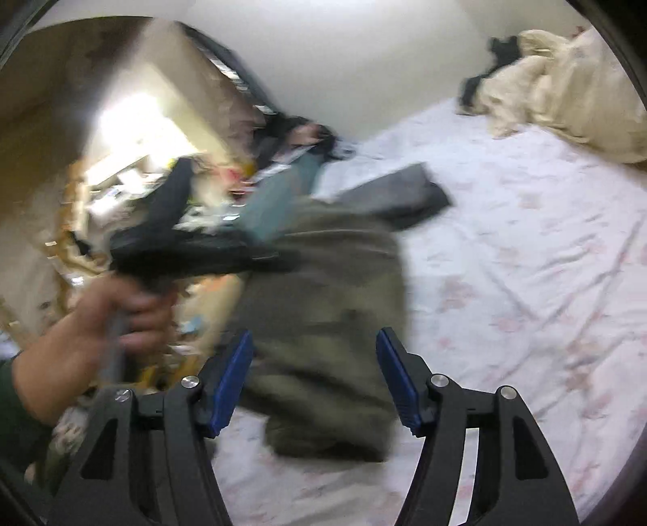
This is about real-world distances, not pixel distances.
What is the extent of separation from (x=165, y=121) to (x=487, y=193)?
3428mm

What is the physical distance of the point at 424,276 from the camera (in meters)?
0.400

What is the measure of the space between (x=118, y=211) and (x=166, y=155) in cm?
98.0

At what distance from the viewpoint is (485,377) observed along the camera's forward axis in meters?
0.216

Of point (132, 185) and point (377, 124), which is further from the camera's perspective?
point (132, 185)

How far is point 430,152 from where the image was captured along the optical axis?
0.713 meters

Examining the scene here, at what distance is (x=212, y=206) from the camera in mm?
3058

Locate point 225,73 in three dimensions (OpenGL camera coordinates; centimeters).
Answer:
(-51.5, 113.9, -104.7)

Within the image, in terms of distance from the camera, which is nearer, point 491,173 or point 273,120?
point 491,173

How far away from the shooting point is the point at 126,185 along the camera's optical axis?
2.291 m

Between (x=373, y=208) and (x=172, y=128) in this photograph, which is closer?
(x=373, y=208)

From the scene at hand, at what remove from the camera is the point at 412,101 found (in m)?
1.249

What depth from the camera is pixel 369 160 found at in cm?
103.6

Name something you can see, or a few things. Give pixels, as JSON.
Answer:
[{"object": "pants", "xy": [323, 316]}]

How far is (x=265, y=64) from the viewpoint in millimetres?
1249

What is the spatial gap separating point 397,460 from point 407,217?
466 millimetres

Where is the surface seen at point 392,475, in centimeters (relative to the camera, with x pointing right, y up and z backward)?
(8.7, -22.6, -19.3)

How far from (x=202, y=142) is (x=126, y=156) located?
1109 millimetres
